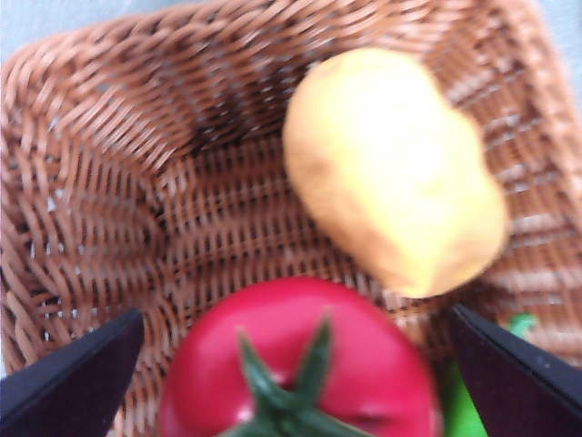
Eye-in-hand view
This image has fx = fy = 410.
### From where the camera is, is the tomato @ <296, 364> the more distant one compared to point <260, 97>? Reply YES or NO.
NO.

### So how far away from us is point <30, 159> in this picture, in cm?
14.6 cm.

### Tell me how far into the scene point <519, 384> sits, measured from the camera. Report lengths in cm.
8.8 cm.

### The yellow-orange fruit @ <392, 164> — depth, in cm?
13.3 cm.

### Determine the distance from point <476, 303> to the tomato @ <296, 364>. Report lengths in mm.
102 mm.

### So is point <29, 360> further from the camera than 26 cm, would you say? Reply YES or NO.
NO.

